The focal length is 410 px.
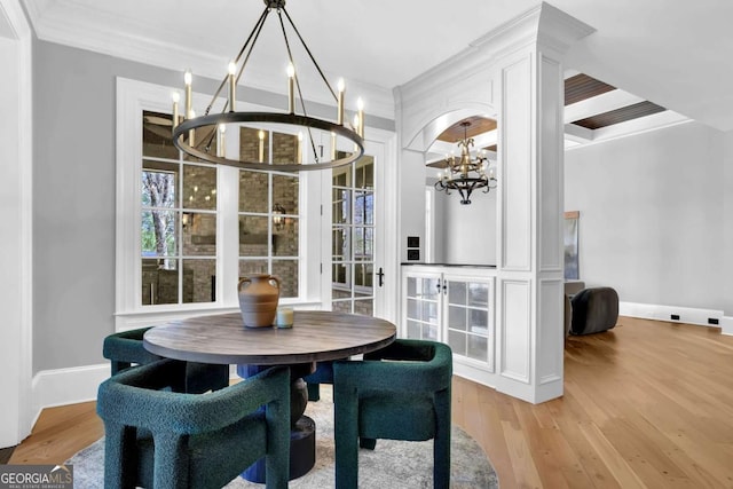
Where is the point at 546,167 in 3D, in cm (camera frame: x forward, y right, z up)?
(319, 139, 59)

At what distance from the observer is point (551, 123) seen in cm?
323

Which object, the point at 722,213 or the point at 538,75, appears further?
the point at 722,213

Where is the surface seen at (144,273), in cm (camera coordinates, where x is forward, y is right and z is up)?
(340, -183, -24)

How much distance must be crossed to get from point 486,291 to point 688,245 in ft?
15.7

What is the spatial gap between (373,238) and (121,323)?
2.50 m

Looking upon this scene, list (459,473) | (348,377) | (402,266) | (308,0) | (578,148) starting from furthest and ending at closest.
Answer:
(578,148) > (402,266) > (308,0) > (459,473) > (348,377)

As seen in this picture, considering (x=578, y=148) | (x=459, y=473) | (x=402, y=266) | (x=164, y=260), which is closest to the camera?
(x=459, y=473)

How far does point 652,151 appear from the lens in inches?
261

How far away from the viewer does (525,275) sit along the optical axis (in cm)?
317

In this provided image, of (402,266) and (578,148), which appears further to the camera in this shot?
(578,148)

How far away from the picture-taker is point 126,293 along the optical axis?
3254mm

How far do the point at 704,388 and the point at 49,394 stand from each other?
512 cm

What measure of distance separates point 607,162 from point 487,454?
21.4 ft

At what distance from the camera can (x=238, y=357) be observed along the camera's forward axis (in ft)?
5.14

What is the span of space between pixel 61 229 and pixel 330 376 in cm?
230

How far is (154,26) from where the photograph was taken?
321 centimetres

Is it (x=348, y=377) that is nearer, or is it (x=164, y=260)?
(x=348, y=377)

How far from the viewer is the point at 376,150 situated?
4.58 m

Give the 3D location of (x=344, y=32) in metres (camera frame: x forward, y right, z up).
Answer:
(3.28, -0.18, 1.69)

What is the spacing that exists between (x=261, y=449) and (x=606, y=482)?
1682 mm

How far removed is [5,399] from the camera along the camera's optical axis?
7.77ft

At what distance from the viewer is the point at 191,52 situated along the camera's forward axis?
11.5 ft
